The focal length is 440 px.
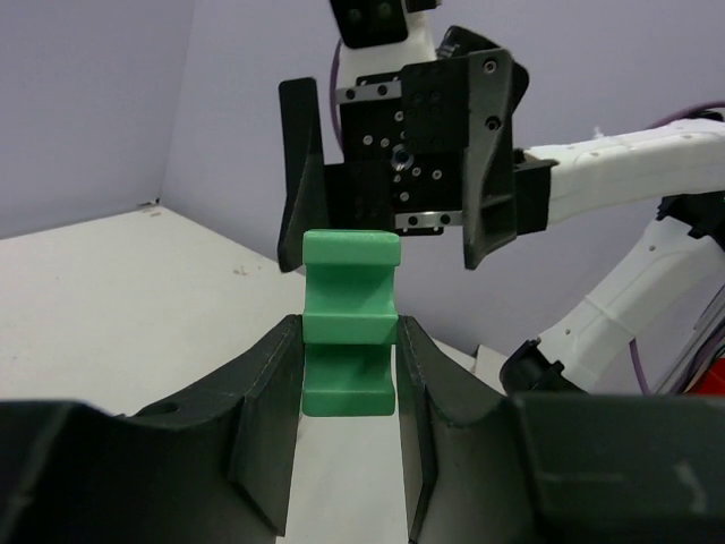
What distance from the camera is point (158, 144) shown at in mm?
862

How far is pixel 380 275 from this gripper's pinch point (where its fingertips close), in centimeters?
2.9

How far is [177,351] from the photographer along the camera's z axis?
0.555 metres

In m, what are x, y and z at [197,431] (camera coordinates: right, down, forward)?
(-0.024, 0.022, 0.062)

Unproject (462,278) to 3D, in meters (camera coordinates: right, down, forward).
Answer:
(0.171, 0.005, 0.813)

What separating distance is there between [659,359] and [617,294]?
13.80 inches

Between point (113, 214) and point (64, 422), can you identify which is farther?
point (113, 214)

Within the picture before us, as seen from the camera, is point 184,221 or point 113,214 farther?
point 184,221

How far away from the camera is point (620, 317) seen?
47.1cm

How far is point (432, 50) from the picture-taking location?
0.868ft

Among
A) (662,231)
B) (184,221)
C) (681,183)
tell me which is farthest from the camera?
(184,221)

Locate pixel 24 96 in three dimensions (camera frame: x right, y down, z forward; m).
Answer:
(-0.471, -0.244, 0.596)

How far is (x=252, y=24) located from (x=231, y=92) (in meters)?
0.123

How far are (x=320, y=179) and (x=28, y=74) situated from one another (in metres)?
0.584

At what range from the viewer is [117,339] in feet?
1.740

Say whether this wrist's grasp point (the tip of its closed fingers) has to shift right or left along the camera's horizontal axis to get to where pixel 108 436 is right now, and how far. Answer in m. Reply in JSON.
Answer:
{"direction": "left", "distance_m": 0.018}

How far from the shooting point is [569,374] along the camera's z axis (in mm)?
488

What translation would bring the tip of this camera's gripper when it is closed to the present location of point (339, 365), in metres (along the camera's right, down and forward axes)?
(-0.003, 0.007, 0.009)

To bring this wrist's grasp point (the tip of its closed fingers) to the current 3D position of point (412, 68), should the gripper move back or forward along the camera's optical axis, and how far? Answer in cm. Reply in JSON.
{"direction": "forward", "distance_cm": 10.7}

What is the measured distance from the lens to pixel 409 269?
2.758ft

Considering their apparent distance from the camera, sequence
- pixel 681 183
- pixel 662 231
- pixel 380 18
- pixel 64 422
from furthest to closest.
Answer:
pixel 662 231 > pixel 681 183 > pixel 380 18 > pixel 64 422

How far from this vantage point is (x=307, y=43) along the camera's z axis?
75.7 cm

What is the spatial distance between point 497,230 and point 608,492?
23.7 cm

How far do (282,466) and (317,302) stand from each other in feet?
0.191

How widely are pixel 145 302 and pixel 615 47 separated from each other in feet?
2.522

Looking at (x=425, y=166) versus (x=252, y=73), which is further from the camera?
(x=252, y=73)

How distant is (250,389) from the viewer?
0.290 ft
